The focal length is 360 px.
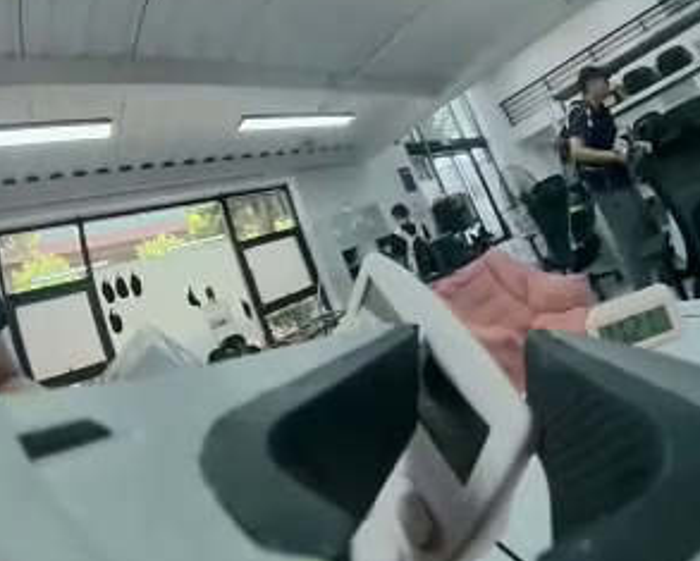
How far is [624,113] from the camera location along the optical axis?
219.1 cm

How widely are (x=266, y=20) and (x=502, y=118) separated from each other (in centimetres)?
312.8

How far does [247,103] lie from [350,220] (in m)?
2.12

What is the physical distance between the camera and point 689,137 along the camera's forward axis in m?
0.92

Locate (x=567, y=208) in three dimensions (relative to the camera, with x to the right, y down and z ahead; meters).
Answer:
(1.688, -0.490, 2.473)

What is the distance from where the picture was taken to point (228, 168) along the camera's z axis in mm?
4428

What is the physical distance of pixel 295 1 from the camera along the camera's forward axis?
2015 millimetres

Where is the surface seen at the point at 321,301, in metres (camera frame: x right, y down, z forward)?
(-0.374, 0.281, 5.084)

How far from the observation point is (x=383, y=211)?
4920 millimetres

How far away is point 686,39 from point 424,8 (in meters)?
2.32

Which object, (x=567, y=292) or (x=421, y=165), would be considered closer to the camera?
(x=567, y=292)

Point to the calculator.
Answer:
(436, 435)

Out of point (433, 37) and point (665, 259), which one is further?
point (433, 37)

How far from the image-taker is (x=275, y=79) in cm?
279.7

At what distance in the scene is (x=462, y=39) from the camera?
9.661 ft

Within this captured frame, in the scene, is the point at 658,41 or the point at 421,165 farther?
the point at 421,165

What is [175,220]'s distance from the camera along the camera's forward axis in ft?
14.06

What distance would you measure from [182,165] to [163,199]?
431 mm
